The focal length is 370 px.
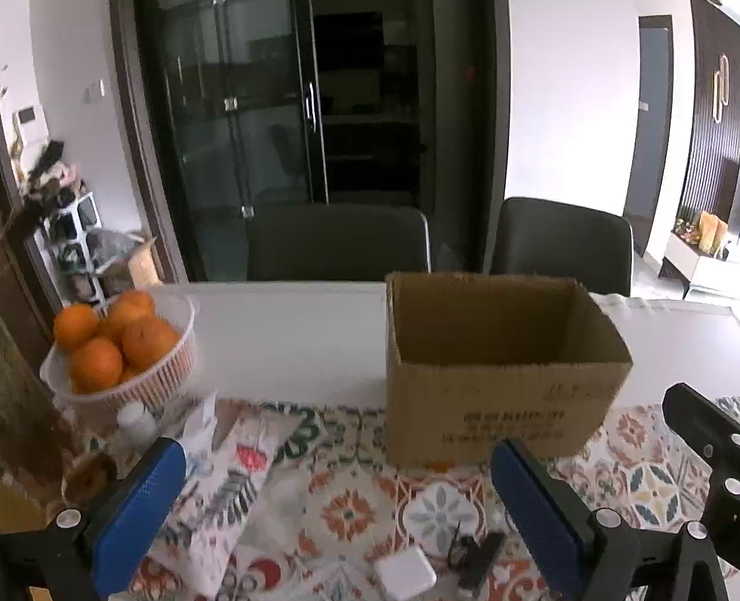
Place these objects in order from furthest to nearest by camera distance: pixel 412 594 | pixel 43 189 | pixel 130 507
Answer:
pixel 43 189
pixel 412 594
pixel 130 507

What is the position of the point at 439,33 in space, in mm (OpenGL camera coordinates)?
(316, 1125, -1242)

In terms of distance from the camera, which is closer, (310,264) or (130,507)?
(130,507)

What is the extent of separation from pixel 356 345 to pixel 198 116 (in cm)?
140.9

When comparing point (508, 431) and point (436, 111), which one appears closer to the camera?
point (508, 431)

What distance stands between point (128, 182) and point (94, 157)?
0.249 metres

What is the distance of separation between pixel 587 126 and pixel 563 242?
31.70 inches

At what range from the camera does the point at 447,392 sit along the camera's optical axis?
296 millimetres

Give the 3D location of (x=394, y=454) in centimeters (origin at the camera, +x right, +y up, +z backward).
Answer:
(2.6, -15.5, -35.3)

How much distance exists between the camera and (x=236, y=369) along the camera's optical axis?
0.505 meters

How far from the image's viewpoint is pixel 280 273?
2.455ft

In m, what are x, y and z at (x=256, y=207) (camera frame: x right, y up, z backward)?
(-0.511, 0.434, -1.612)

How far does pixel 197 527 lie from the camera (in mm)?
252

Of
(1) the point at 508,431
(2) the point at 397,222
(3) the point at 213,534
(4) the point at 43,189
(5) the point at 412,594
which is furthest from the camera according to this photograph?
(4) the point at 43,189

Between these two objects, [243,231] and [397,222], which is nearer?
[397,222]

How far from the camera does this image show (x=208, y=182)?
5.077ft

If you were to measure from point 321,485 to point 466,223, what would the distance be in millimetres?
1550

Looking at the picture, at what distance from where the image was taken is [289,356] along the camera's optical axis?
20.71 inches

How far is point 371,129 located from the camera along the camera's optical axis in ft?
5.247

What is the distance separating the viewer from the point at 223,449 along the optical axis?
31.7cm

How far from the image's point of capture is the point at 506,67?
1114 mm

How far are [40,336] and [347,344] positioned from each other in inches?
77.44

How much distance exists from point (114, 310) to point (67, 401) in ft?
0.484
